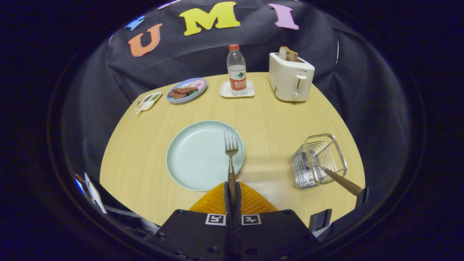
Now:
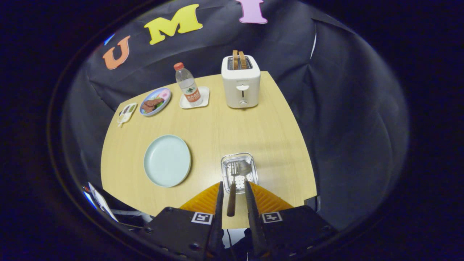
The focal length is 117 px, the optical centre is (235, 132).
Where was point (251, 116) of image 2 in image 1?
[303, 111]
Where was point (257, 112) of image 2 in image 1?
[307, 107]
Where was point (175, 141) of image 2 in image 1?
[218, 128]
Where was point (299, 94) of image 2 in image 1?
hidden
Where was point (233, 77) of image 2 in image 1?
[293, 65]
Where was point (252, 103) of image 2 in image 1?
[305, 96]
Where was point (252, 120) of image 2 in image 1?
[304, 114]
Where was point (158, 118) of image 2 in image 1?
[191, 106]
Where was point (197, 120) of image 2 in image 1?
[244, 110]
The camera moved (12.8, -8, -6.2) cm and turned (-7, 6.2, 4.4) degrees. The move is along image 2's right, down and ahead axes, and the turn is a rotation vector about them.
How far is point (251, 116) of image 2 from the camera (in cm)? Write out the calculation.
Match in image 1: (303, 111)
Lens distortion: too large to triangulate
Estimated depth ~ 42.2 cm
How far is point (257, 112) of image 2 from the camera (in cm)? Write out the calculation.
Match in image 1: (307, 107)
Lens distortion: too large to triangulate
Estimated depth ~ 42.9 cm
